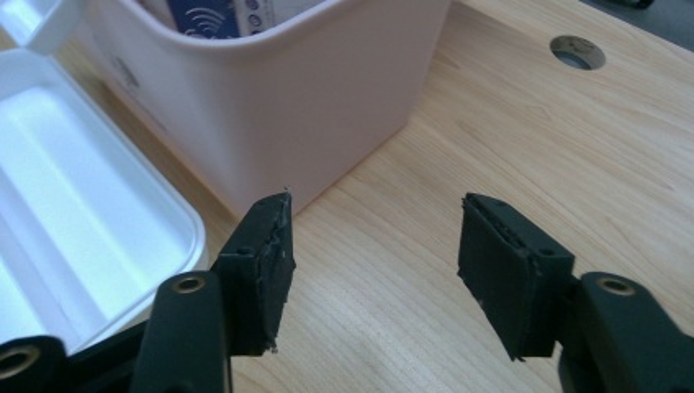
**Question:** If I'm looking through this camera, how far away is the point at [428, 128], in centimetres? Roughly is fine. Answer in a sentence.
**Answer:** From where the picture was taken, the point at [428, 128] is about 26cm away.

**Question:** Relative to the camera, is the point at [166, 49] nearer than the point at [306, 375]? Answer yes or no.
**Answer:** Yes

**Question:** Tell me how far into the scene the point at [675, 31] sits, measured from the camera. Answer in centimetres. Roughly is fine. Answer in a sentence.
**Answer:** The point at [675, 31] has a depth from the camera of 138cm.

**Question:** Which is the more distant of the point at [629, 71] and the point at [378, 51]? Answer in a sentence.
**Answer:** Comparing the point at [629, 71] with the point at [378, 51], the object at greater depth is the point at [629, 71].

